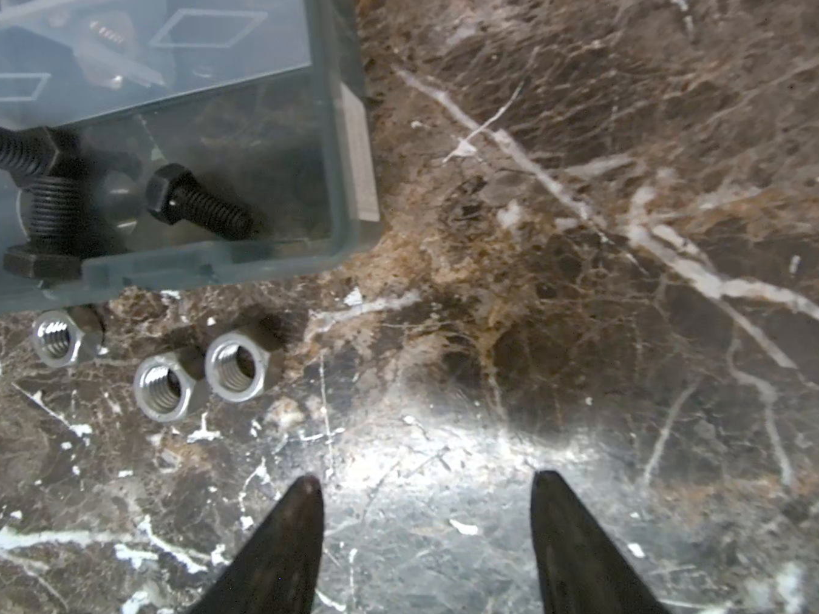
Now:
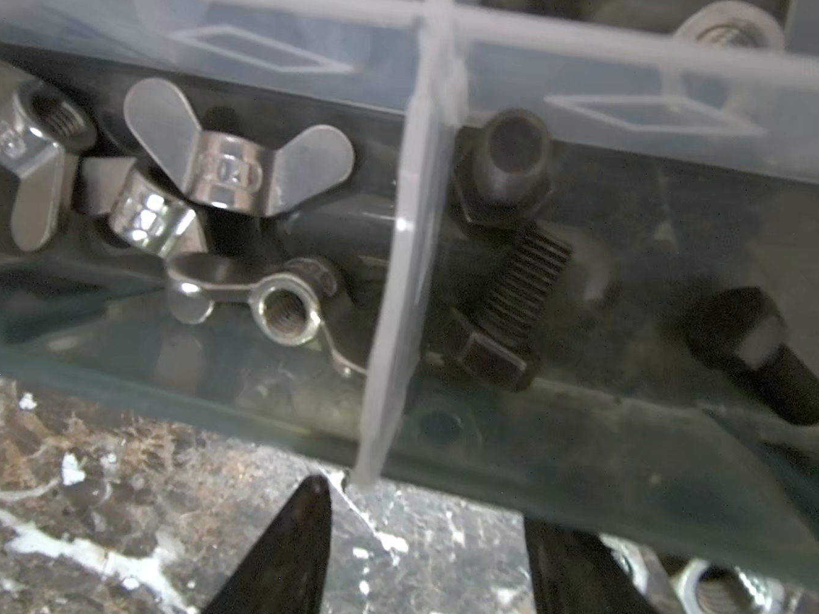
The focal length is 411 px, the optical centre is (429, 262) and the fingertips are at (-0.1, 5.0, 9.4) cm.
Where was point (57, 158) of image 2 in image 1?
out of view
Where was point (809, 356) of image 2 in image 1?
[248, 195]
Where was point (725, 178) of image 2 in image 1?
[175, 107]
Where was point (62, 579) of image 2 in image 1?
out of view
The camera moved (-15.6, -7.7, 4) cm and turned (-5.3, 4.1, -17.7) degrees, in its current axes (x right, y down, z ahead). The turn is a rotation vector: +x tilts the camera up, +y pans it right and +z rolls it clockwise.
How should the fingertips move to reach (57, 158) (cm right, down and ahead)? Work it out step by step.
Same point in image 1: out of view, so can't triangulate
Estimated depth ≈ 10.4 cm
Right of the camera ≈ -9.5 cm
Down from the camera ≈ -2.5 cm
From the fingertips = (right, down, depth) - fingertips = (-9.5, -2.5, 10.4) - (-0.1, 5.0, 9.4) = (-9.4, -7.5, 1.0) cm
Would the fingertips close on that exact spot? no
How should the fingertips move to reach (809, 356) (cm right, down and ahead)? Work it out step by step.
Same point in image 1: (248, 195)
Lens distortion: small
Without the rotation = (248, 195) rotated by (5.3, -4.1, 17.7) degrees = (244, 93)
Disparity in x = 244 - 809 = -565 px
Pixels from centre = 244 - 429 = -185 px
Depth = (focal length * move right - pixels from centre * move ahead) / disparity = (411 * (-15.6) - (-185) * 4) / (-565) = (-6411.6 - (-740)) / (-565) = -5671.6 / (-565) = 10.0 cm
Right of the camera ≈ 9.3 cm
Down from the camera ≈ 2.1 cm
From the fingertips = (right, down, depth) - fingertips = (9.3, 2.1, 10.0) - (-0.1, 5.0, 9.4) = (9.4, -2.9, 0.6) cm
Would the fingertips close on that exact spot? no
